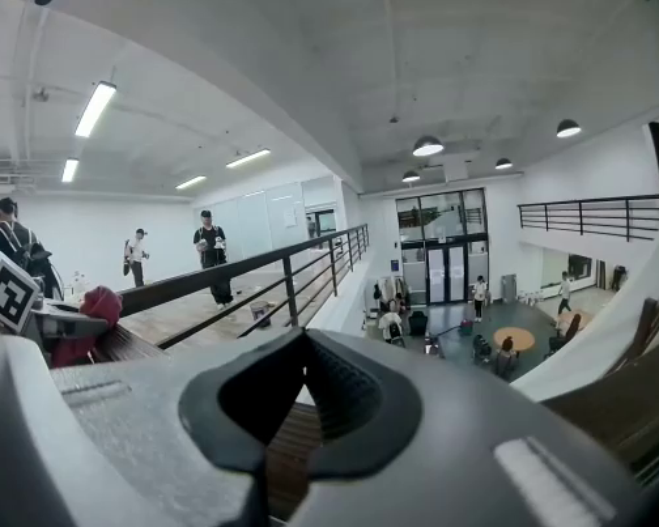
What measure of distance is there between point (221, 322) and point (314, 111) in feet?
9.720

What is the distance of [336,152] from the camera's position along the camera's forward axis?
2.889m

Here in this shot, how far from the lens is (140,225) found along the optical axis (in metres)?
4.100

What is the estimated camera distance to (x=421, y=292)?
7567 millimetres

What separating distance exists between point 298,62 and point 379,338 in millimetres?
6552

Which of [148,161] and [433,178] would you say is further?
[433,178]

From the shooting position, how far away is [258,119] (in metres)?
3.257

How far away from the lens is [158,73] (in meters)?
1.314

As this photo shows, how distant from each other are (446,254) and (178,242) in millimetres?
9508

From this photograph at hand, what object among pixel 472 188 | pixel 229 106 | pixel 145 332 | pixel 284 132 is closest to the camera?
pixel 284 132

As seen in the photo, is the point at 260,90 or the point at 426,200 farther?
the point at 426,200

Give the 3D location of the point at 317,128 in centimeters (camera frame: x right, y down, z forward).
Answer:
(-12.0, -160.3, 200.9)

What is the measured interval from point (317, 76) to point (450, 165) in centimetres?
440.9

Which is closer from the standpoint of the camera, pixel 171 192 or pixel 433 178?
pixel 171 192

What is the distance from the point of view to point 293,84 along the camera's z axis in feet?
4.533

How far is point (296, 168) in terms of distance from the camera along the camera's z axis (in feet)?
14.984

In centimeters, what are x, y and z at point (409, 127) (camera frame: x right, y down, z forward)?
(216.3, -338.3, 417.4)

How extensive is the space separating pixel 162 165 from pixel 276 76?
17.569 feet

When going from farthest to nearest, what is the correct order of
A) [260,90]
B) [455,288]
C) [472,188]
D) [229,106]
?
1. [455,288]
2. [472,188]
3. [229,106]
4. [260,90]

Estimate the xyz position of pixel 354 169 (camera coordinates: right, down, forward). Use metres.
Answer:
(0.717, -2.463, 4.811)

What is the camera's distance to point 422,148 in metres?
2.699

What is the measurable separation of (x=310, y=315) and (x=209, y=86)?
11.987 feet

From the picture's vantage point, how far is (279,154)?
4.573m
